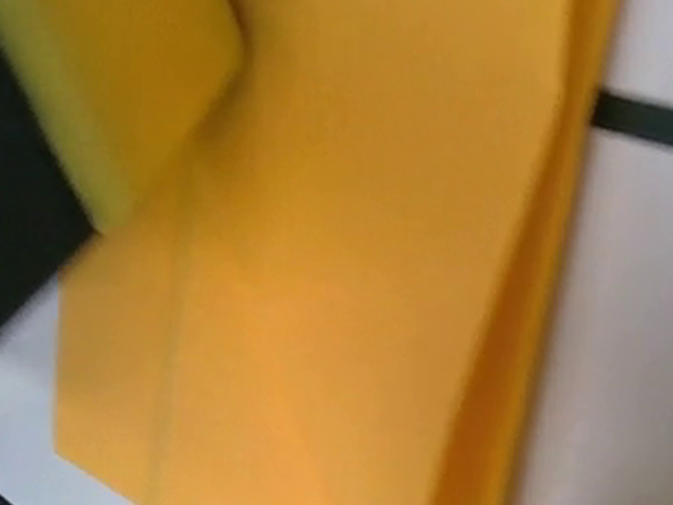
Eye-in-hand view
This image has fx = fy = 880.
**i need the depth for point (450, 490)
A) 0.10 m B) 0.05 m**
A)

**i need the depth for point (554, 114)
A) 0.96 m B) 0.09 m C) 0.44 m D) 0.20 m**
B)

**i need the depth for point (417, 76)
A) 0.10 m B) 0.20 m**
A)

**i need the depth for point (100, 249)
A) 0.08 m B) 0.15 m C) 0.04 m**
B)

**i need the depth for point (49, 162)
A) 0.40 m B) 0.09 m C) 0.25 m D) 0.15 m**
B)

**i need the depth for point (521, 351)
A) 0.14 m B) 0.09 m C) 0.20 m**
B)

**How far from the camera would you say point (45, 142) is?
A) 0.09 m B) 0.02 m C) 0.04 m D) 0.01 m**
A)

